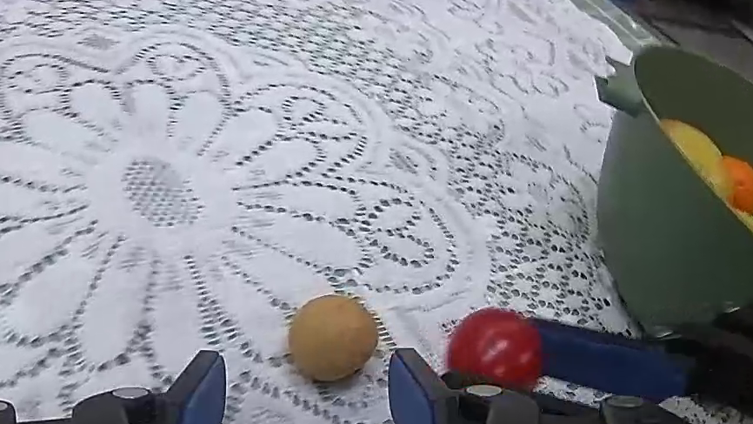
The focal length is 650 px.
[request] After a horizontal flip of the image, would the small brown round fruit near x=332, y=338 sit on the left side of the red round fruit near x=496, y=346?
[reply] no
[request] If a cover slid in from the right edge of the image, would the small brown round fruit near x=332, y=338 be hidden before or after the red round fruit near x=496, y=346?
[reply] after
